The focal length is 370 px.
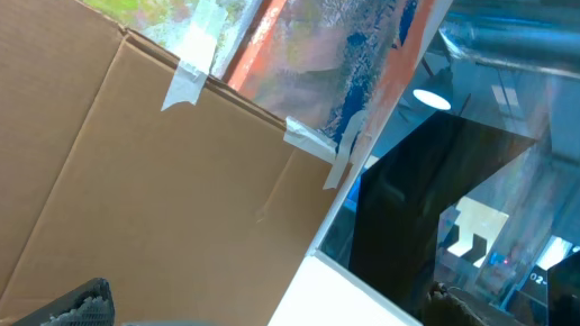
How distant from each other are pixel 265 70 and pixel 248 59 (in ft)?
0.134

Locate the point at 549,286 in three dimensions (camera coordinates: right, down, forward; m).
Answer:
(0.436, 0.208, 0.636)

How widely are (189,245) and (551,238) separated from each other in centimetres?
62.6

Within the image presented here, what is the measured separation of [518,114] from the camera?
0.738m

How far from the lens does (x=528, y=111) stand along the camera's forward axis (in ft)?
2.392

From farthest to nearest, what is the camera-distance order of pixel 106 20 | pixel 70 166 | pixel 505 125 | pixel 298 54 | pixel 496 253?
pixel 505 125 > pixel 496 253 > pixel 298 54 > pixel 70 166 > pixel 106 20

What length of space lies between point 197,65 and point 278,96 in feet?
0.565

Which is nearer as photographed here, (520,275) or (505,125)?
(520,275)

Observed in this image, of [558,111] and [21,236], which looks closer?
[21,236]

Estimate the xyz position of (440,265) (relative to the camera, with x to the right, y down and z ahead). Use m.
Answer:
(0.299, 0.207, 0.746)

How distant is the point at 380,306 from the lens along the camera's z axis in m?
0.791

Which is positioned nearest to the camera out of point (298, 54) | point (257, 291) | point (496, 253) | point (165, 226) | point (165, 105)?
point (165, 105)

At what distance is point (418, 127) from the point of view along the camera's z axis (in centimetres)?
85.0

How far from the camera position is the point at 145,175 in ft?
1.687

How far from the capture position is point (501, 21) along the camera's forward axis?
0.816m

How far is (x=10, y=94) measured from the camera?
36.8cm

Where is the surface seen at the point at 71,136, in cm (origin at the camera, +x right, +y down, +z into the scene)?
(-26.6, -3.2, 42.6)

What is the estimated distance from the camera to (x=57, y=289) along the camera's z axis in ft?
1.589

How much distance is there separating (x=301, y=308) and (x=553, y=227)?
0.542 m

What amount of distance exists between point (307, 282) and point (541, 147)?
564mm

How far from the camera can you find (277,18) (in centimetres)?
58.2

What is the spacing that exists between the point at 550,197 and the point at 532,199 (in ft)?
0.087

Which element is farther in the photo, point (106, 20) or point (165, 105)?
point (165, 105)
